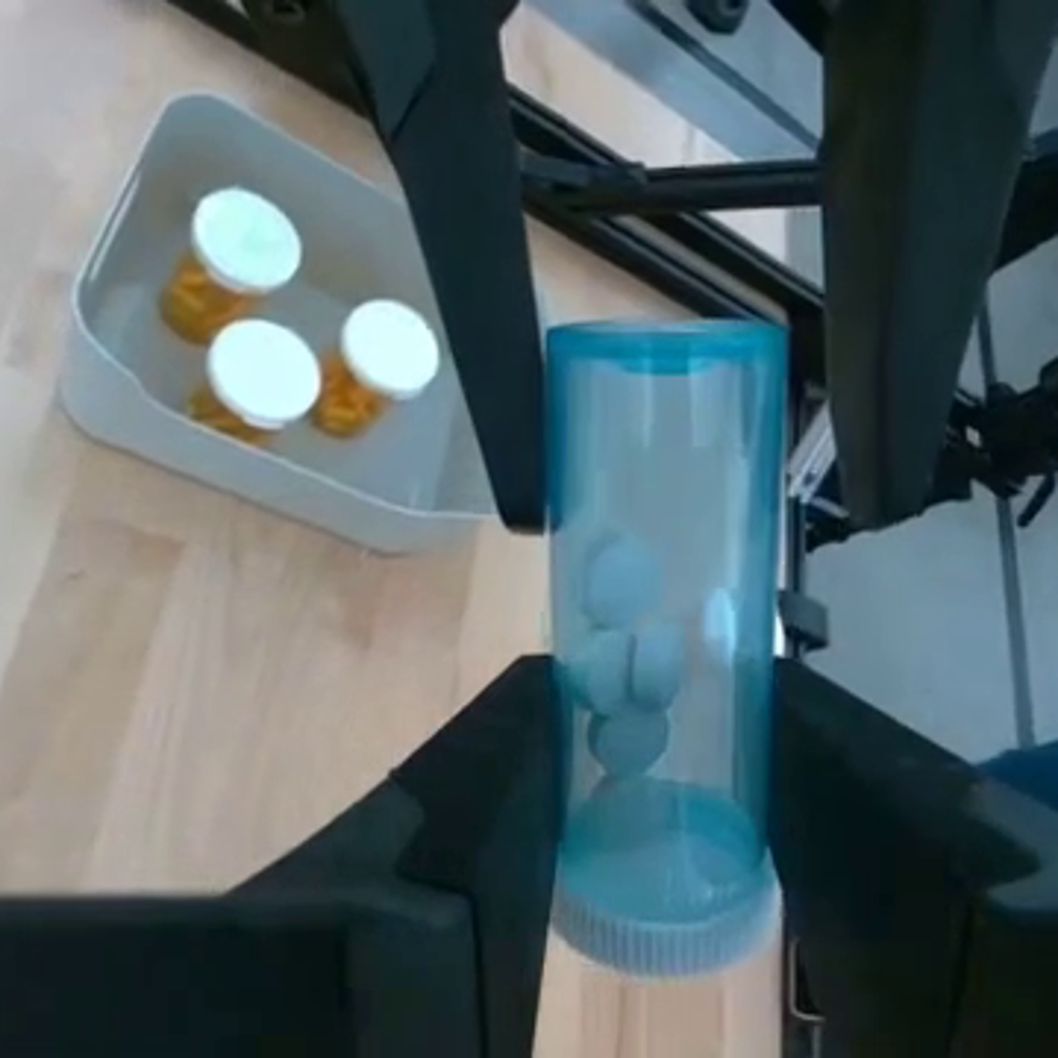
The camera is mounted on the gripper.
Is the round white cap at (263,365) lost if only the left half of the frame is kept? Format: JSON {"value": "no"}
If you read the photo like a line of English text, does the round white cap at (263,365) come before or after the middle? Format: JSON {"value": "before"}
